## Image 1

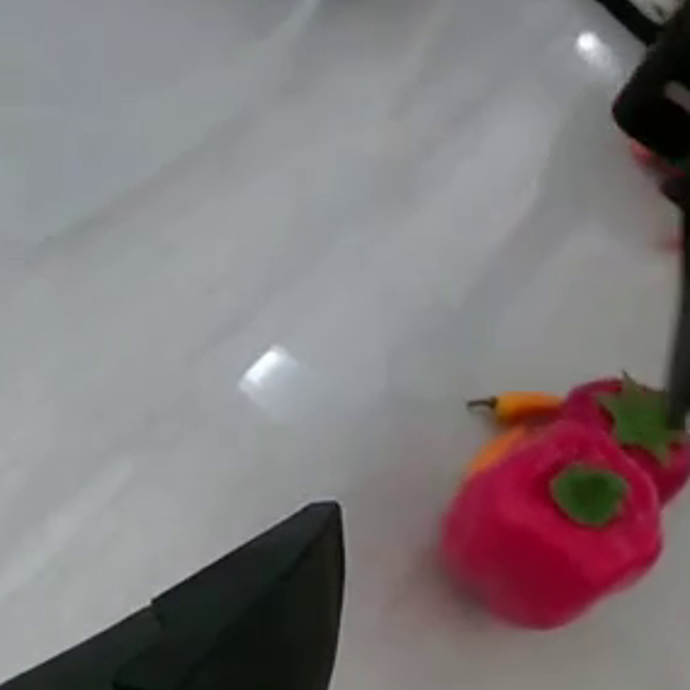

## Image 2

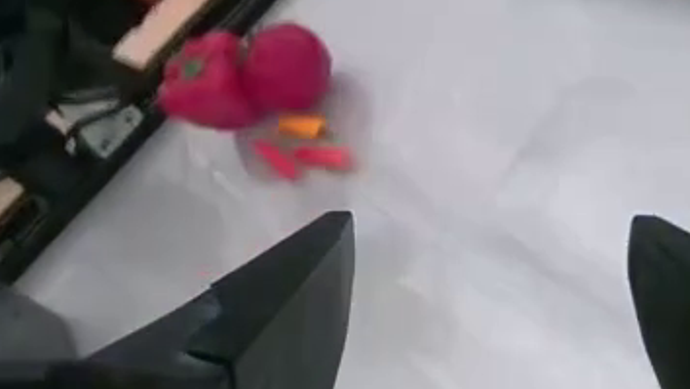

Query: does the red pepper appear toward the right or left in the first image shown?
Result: right
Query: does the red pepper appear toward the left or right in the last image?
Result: left
